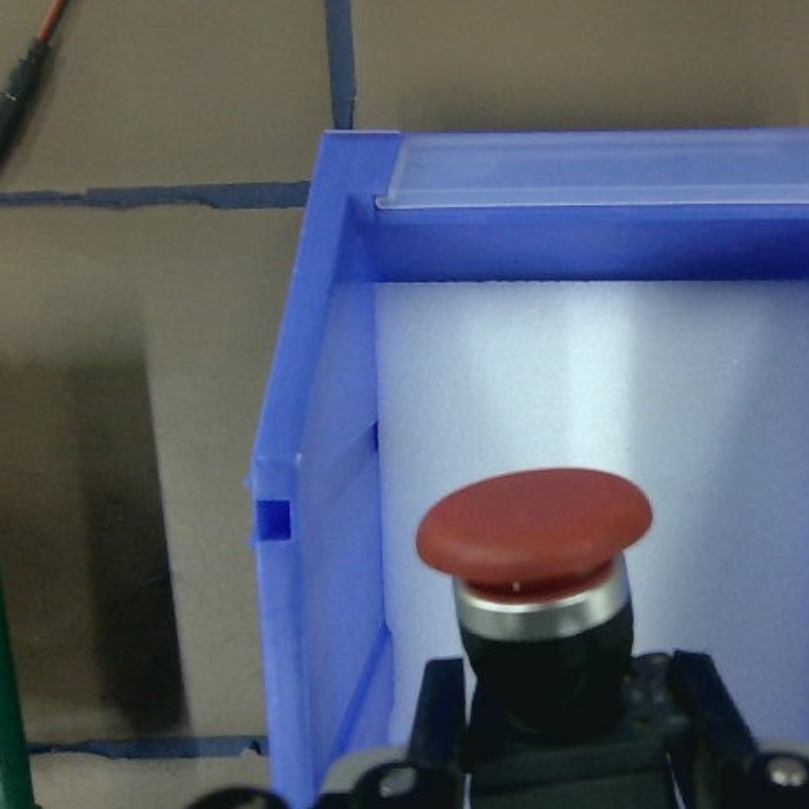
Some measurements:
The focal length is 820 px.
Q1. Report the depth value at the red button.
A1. roughly 14.0 cm

